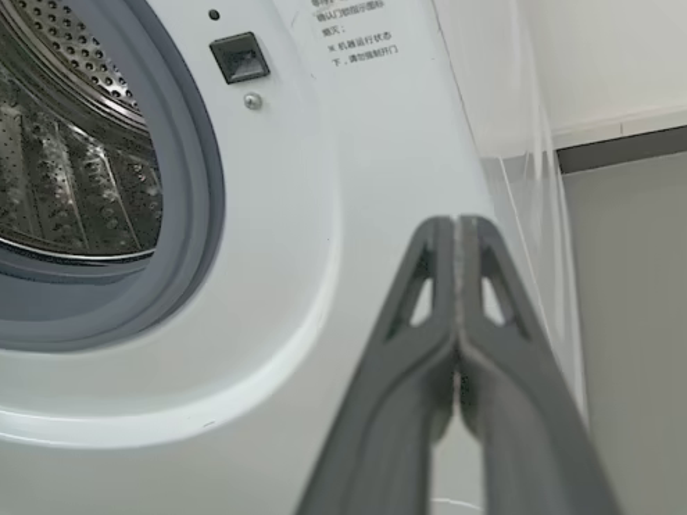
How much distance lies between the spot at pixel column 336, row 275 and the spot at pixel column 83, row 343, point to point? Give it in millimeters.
Estimated: 211 mm.
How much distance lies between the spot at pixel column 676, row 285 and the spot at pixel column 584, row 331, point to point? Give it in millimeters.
Estimated: 121 mm.
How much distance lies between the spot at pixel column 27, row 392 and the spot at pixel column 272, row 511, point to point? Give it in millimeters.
Estimated: 203 mm.
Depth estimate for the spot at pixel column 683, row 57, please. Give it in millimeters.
The camera is 829 mm from the spot at pixel column 683, row 57.
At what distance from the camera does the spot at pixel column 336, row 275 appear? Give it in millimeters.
Its depth is about 375 mm.
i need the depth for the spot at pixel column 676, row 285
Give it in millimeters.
I'd say 746 mm.
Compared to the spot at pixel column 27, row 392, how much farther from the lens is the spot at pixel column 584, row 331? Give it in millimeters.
My estimate is 202 mm.
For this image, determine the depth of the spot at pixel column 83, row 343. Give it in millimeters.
About 494 mm from the camera.
